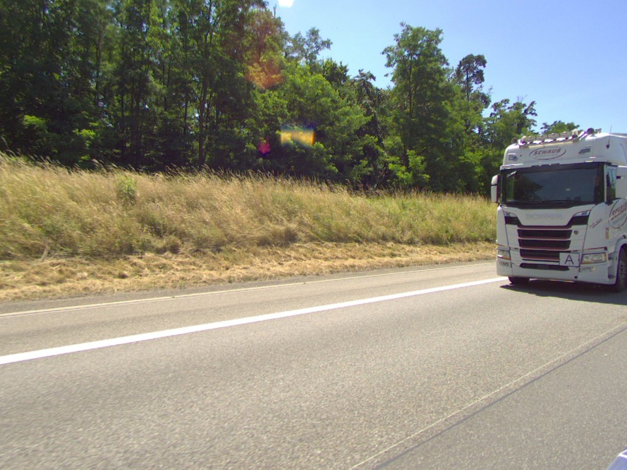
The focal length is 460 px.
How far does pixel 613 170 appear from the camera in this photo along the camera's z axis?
1125 cm

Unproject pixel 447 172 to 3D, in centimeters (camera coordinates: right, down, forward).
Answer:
(1167, -530, 4226)

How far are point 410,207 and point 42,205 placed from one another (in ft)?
58.7

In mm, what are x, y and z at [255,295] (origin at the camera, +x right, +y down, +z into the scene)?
(-1258, 1237, 9810)

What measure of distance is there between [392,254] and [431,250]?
10.1 ft

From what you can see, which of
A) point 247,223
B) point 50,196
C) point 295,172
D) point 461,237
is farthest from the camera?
point 295,172

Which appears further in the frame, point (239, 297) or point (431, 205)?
point (431, 205)

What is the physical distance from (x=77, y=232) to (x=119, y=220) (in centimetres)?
126

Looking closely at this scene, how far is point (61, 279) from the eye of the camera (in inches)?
384

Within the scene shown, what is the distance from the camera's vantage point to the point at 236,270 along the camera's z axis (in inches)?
497

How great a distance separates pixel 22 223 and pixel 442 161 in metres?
31.9

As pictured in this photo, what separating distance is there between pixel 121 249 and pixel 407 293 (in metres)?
7.32

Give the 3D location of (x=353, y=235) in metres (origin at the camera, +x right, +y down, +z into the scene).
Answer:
(1.53, 0.03, 18.62)

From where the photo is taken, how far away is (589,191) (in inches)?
446

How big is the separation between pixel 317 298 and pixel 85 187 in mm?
7819

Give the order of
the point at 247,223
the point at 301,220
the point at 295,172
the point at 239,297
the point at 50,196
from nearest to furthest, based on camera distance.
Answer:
the point at 239,297
the point at 50,196
the point at 247,223
the point at 301,220
the point at 295,172

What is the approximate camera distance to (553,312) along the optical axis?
853 cm

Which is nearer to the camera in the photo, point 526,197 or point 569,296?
point 569,296

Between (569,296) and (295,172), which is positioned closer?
(569,296)

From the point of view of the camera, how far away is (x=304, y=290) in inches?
421

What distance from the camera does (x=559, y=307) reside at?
30.1ft

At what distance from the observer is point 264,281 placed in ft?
39.6

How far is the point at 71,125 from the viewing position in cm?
2550
